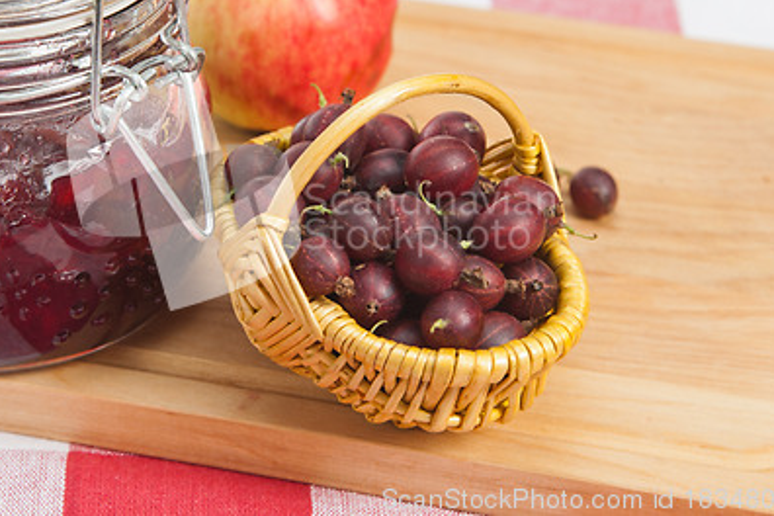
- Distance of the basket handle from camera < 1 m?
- Yep
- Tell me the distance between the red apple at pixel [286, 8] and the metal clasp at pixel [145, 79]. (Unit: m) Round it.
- The distance is about 0.14 m.
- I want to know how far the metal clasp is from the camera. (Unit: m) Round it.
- Close to 0.49 m.
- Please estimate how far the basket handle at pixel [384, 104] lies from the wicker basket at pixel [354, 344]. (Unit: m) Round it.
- I'd say 0.07 m.
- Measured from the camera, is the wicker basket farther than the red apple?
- Nope
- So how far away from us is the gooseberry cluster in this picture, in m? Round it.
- Maybe 0.50 m.
